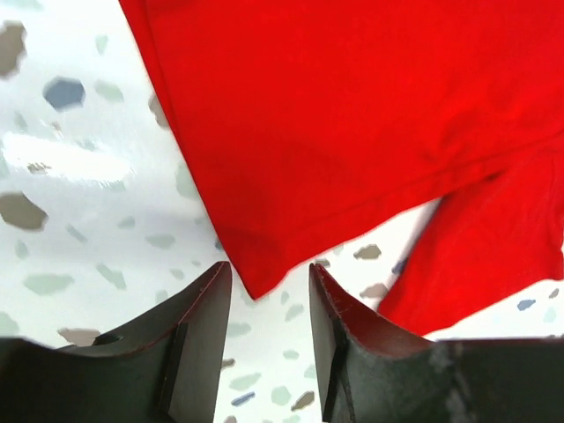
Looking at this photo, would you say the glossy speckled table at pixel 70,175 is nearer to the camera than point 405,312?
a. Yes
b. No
a.
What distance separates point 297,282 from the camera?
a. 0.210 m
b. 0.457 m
a.
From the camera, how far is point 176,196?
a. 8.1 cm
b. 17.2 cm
b.
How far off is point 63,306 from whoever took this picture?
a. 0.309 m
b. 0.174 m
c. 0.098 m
b.
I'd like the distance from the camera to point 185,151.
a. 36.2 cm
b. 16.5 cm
b.
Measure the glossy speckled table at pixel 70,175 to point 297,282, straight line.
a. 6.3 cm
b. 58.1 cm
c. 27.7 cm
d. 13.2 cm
d.
